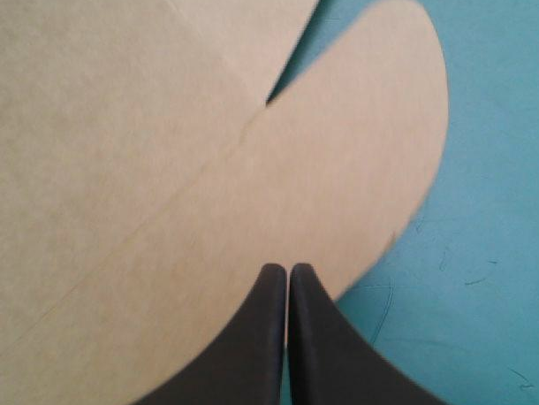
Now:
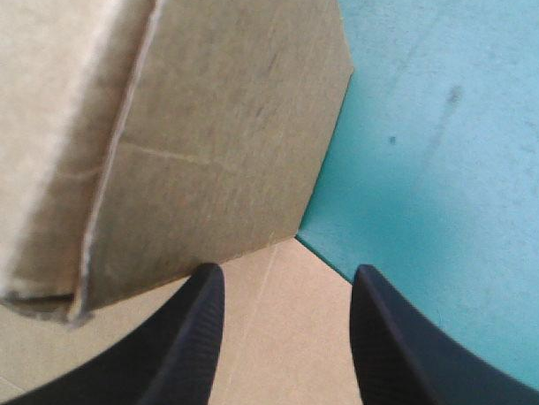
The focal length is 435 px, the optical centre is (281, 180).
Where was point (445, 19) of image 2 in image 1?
out of view
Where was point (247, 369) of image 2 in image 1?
[239, 169]
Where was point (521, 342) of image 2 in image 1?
[486, 81]
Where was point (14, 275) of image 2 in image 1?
out of view
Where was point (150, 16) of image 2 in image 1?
out of view
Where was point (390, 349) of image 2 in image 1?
on the gripper
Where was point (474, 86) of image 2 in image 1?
out of view
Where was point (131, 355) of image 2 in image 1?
on the gripper
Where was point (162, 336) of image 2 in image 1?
on the gripper
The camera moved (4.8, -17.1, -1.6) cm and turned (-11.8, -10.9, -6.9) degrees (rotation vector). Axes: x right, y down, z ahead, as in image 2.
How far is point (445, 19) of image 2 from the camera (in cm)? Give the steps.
Same point in image 1: out of view, so can't triangulate
Estimated depth ≈ 23.0 cm
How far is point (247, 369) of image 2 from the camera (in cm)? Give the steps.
Same point in image 1: (239, 169)
Lens distortion: small
Without the rotation = (239, 169) rotated by (11.8, 10.9, 6.9) degrees = (329, 77)
Parallax in y = 77 - 369 = -292 px
Pixels from centre = 77 - 180 = -103 px
Depth = (focal length * move down - pixels from centre * move ahead) / parallax = (435 * (-17.1) - (-103) * (-1.6)) / (-292) = (-7438.5 - 164.8) / (-292) = -7603.3 / (-292) = 26.0 cm
